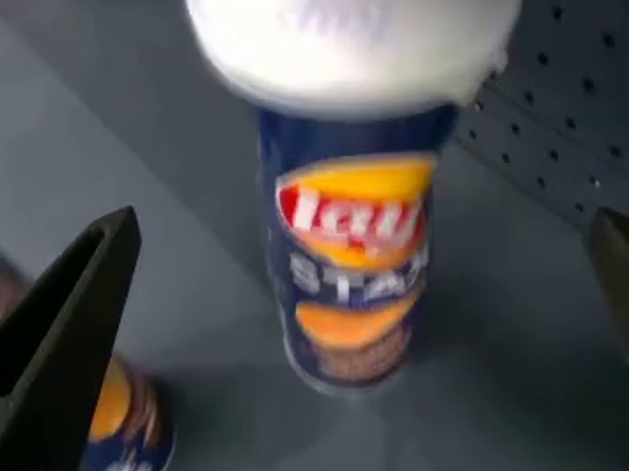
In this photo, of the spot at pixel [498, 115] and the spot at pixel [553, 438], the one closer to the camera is the spot at pixel [553, 438].
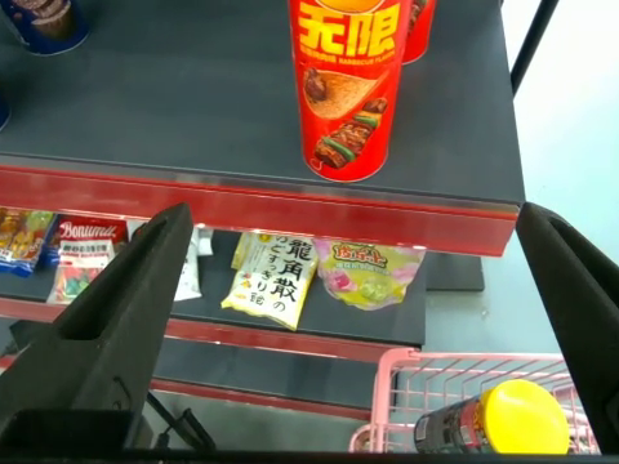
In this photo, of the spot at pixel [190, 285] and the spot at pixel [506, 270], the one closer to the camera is the spot at pixel [190, 285].
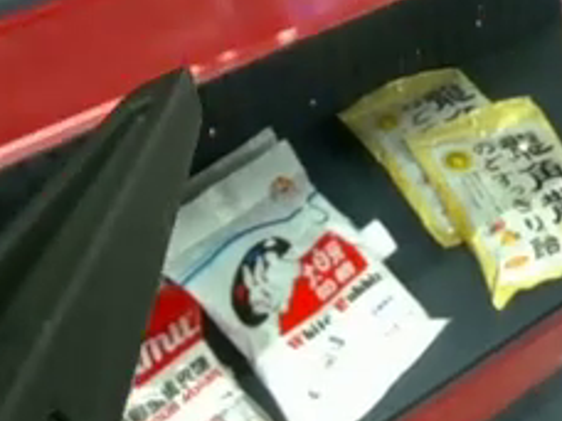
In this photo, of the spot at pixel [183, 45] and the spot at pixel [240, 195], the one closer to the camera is the spot at pixel [183, 45].
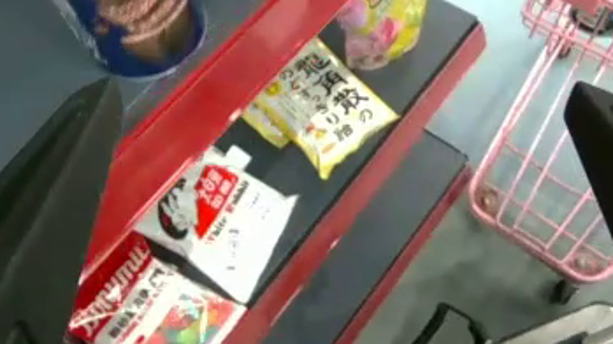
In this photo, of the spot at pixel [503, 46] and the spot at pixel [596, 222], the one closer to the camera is the spot at pixel [596, 222].
